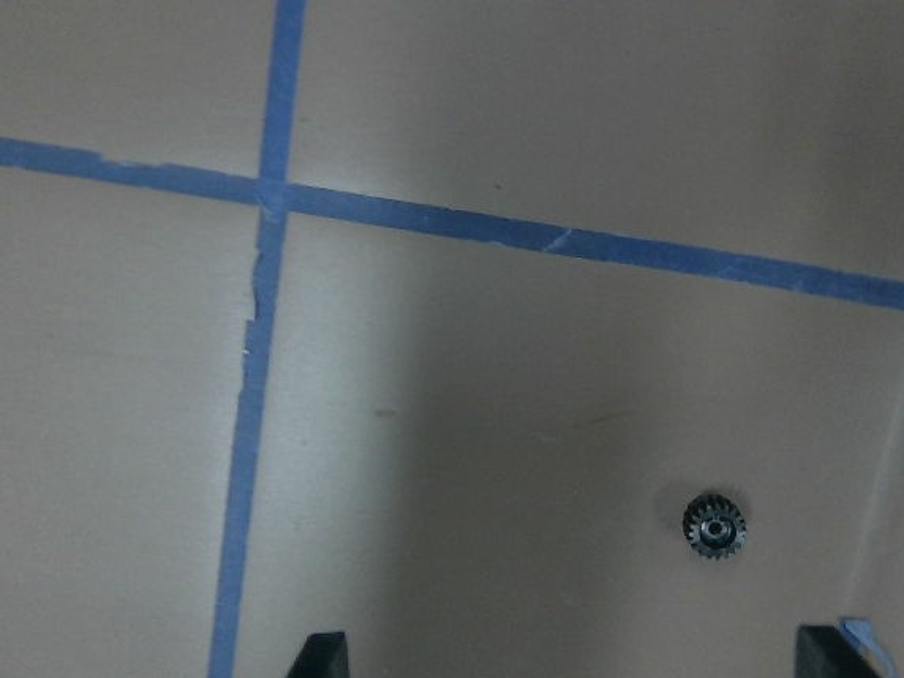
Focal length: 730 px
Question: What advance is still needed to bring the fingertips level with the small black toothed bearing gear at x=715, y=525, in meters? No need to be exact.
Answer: about 0.11 m

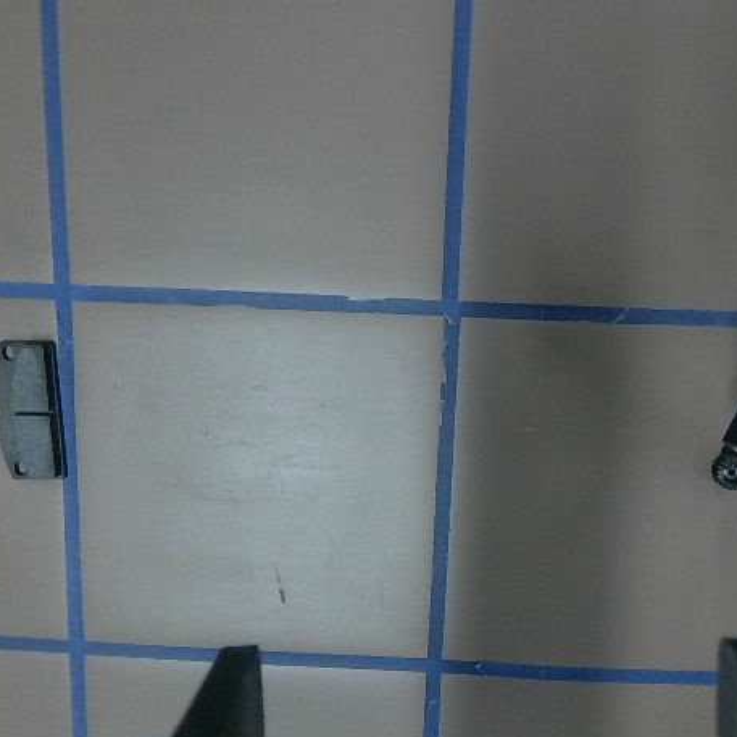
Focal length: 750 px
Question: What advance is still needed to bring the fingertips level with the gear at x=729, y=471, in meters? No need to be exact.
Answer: about 0.31 m

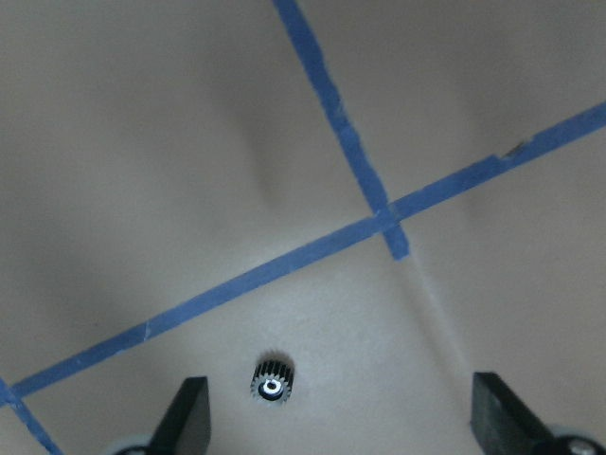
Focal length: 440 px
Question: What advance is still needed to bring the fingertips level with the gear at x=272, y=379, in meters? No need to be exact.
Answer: about 0.07 m

